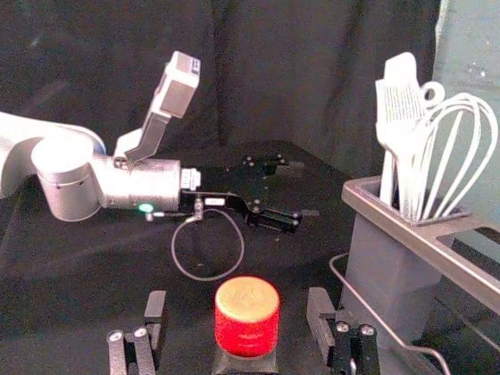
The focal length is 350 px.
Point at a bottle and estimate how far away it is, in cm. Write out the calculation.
Position in the image: (246, 302)
Endpoints: (215, 324), (278, 326)
Apparent span = sqrt((278 - 215)^2 + (326 - 324)^2) = 63 px
Real span: about 2.8 cm
Distance = focal length * real span / apparent span = 350 * 2.8 / 63 = 15.6 cm
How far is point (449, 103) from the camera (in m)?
0.22
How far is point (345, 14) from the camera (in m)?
0.76
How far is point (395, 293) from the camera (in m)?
0.26
